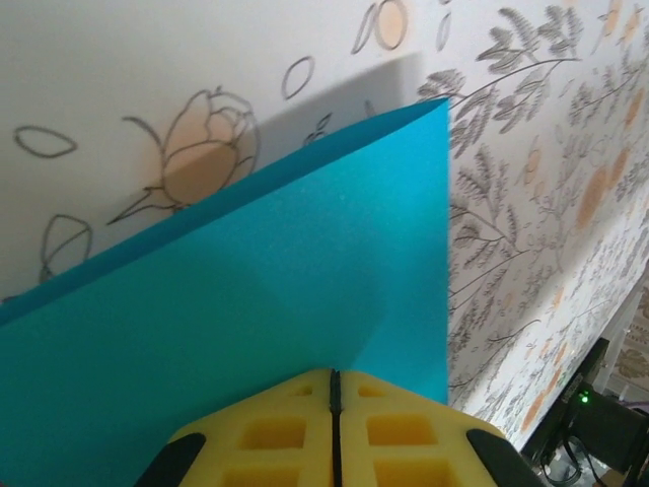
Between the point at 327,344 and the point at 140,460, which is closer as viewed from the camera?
the point at 140,460

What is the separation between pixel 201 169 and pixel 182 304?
0.022 metres

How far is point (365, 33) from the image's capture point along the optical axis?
2.98 inches

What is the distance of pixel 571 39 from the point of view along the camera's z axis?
0.453ft

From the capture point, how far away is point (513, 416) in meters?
0.289

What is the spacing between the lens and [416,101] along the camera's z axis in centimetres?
9.3

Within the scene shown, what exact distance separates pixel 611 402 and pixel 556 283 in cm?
26.7

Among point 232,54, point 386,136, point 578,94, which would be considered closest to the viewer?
point 232,54

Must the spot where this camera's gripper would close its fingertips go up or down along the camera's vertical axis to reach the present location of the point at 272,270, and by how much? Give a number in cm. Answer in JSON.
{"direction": "up", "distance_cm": 3.0}

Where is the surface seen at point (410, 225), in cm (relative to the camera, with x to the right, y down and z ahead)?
(2.0, -0.4, 9.5)

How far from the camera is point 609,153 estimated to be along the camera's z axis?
223 mm

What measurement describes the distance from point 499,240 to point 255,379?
11.7 centimetres

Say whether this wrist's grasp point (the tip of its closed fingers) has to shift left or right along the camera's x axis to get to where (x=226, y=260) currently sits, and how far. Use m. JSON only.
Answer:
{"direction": "left", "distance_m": 0.019}

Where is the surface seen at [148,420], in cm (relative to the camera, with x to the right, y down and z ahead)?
(-3.0, 3.0, 6.6)

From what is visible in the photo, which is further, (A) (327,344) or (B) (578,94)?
(B) (578,94)

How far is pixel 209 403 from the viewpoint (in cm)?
7.3

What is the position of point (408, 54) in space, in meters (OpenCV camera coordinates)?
(0.017, -0.041, 0.086)

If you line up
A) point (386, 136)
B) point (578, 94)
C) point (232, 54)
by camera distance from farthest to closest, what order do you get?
point (578, 94), point (386, 136), point (232, 54)

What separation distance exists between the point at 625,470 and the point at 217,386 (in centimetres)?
47.7

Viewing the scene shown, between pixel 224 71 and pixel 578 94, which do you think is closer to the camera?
pixel 224 71

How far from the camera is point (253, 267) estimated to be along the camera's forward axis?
0.069 metres

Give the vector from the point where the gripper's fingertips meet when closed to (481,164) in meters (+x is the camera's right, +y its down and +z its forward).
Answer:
(0.047, -0.059, 0.031)

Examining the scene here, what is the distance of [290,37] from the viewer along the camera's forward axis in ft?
0.215

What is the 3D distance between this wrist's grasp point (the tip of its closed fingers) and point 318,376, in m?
0.012

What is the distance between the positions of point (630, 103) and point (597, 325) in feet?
0.963

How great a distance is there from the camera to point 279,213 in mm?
70
